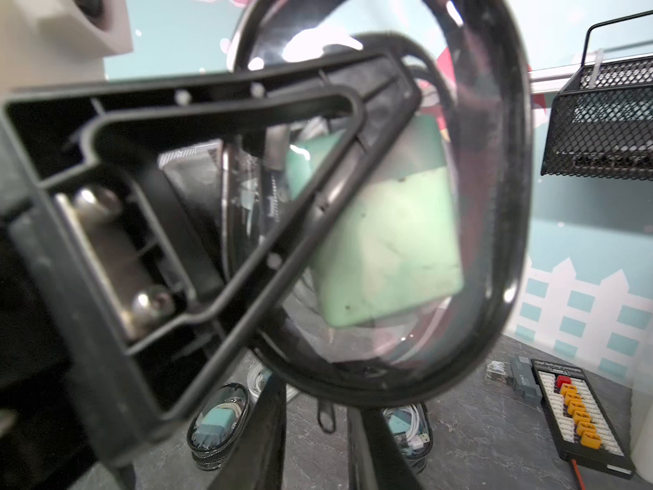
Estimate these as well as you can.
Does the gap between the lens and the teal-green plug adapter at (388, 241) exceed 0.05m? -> yes
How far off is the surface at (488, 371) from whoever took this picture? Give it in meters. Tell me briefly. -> Looks like 0.474m.
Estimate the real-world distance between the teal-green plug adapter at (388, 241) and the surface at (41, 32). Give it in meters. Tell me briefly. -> The distance is about 0.112m.
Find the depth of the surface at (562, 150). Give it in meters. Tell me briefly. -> I'd estimate 0.309m.
